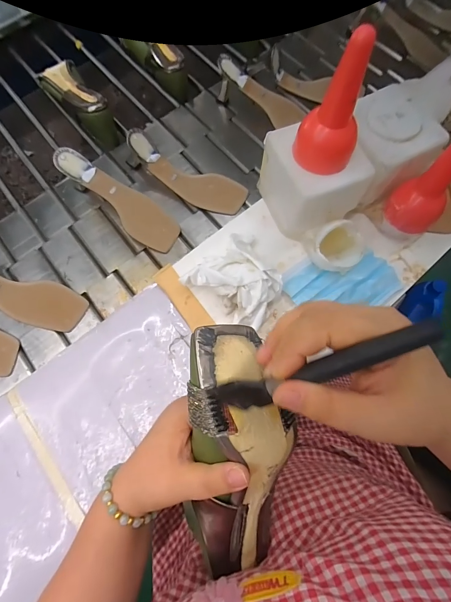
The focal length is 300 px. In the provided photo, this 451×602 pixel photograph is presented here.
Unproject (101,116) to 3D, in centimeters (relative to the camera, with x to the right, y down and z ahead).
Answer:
(-23.5, -35.1, 56.7)

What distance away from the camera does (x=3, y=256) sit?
525 millimetres

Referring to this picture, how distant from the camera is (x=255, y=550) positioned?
0.26 m

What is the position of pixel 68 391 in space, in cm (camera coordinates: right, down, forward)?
(-21.4, 12.4, 40.8)

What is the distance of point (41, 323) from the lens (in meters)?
0.48

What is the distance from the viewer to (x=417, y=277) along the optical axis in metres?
0.44

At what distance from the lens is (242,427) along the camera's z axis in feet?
0.70

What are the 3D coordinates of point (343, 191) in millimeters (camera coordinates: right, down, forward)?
(151, -141, 382)

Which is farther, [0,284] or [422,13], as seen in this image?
[422,13]

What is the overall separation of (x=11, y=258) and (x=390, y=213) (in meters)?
0.62

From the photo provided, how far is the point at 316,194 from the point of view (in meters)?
0.38

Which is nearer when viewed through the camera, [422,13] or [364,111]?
[364,111]

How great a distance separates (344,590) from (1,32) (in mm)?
1093

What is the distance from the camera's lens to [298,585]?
189 mm

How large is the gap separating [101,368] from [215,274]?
0.679ft

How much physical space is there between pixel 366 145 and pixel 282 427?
35.5 centimetres

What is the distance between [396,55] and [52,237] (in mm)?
796

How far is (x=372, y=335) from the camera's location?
15.6 centimetres

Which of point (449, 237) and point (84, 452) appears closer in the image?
point (84, 452)

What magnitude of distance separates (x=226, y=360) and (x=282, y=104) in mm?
552

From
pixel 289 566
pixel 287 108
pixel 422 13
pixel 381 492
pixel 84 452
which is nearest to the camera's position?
pixel 289 566

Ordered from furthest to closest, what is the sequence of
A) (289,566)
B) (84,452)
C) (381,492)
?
(84,452) > (381,492) > (289,566)

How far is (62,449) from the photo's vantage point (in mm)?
380
